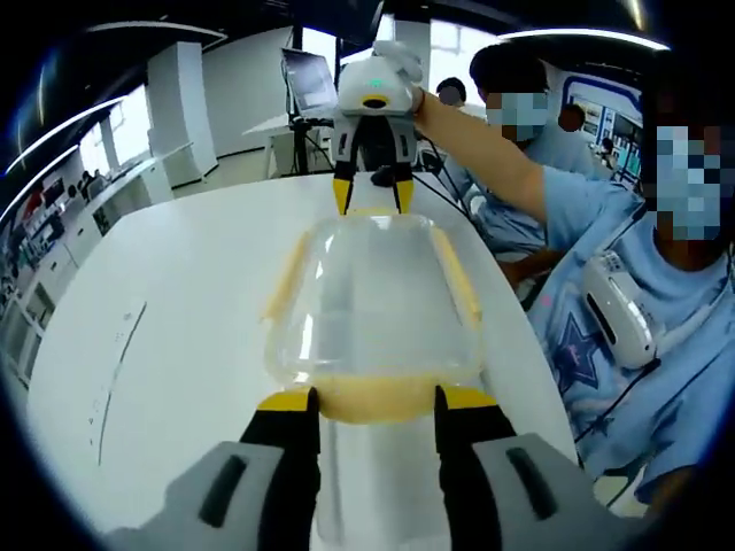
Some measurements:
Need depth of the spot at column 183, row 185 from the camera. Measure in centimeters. I'd say 280 cm.
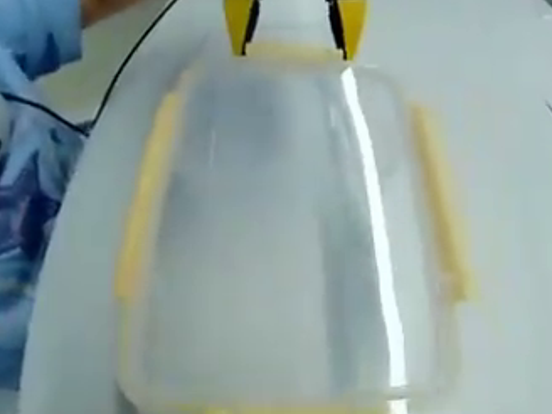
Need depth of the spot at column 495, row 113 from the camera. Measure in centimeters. I'd say 35 cm.
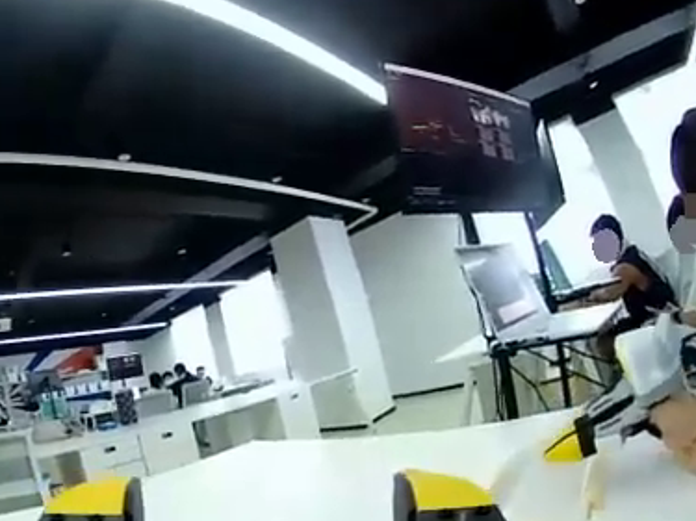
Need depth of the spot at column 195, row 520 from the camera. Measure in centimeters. I'd say 53 cm.
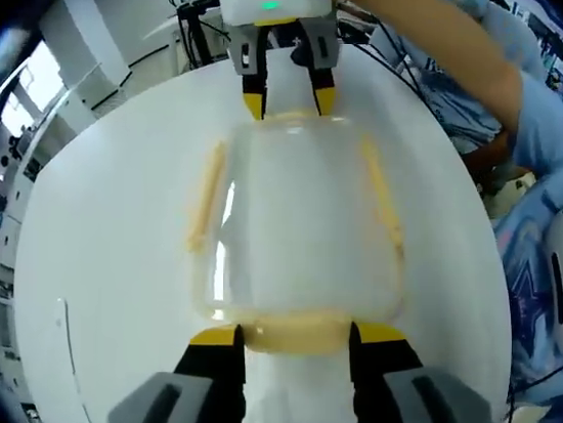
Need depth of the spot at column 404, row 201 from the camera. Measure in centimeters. I'd say 17 cm.
